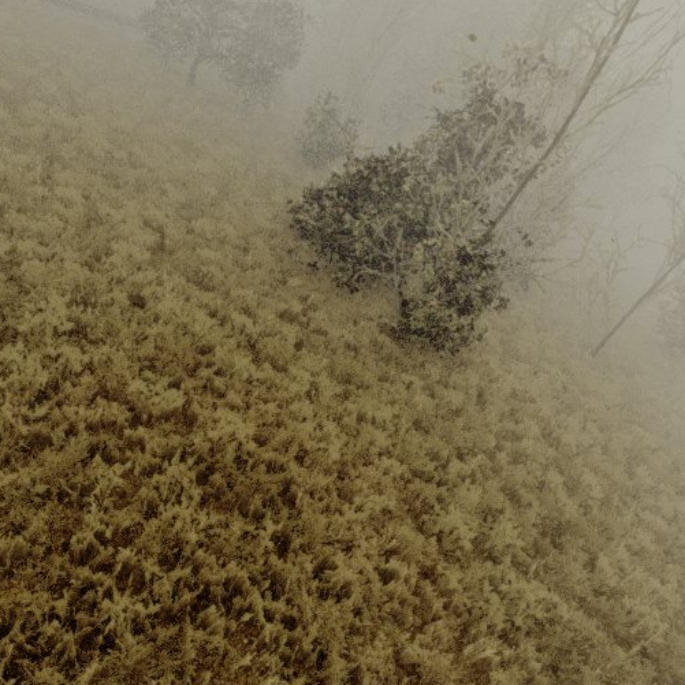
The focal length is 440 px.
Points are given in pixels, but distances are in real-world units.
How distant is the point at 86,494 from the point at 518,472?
6.70 m

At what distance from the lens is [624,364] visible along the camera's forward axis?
55.0 feet

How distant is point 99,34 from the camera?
23.6 meters

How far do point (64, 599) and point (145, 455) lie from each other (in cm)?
180

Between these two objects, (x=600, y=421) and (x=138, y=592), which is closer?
(x=138, y=592)

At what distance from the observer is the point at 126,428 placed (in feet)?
19.6

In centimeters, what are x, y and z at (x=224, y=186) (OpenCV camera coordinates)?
(-364, -488, 1354)

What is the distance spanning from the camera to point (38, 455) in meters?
4.75

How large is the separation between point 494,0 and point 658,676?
108ft

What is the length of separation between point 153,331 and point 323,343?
3.33 m

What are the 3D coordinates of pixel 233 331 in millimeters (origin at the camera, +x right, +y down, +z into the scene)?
(-2000, -220, 8127)

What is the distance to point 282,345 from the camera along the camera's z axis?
8501 millimetres

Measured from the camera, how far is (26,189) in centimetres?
870

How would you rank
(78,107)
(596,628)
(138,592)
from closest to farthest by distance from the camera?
1. (138,592)
2. (596,628)
3. (78,107)

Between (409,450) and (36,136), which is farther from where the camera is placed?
(36,136)

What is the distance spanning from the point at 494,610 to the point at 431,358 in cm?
567

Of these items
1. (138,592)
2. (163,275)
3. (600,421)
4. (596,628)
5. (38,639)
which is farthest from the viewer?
(600,421)

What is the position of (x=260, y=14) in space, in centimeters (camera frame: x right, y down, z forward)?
(-420, -1692, 2190)

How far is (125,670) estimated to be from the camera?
387cm

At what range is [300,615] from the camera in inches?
183

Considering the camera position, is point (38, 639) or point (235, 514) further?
point (235, 514)

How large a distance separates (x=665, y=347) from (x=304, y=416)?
2264cm

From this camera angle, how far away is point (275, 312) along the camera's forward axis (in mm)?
9416
